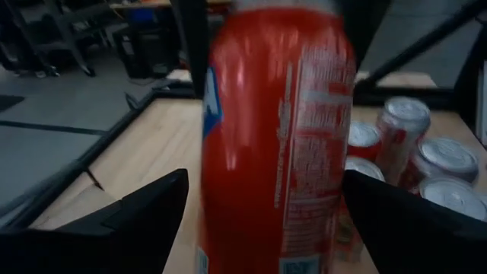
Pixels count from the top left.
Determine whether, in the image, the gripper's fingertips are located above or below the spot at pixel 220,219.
In the image, the gripper's fingertips are above the spot at pixel 220,219.
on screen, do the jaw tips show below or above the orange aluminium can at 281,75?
The jaw tips appear below the orange aluminium can at 281,75 in the image.
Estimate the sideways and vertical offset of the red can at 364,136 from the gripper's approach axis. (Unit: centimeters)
It's 12.9cm right and 4.0cm down in the gripper's frame.
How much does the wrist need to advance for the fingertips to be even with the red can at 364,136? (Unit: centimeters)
Roughly 17.7cm ahead of the tips.
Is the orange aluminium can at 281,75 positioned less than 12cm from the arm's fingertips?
yes
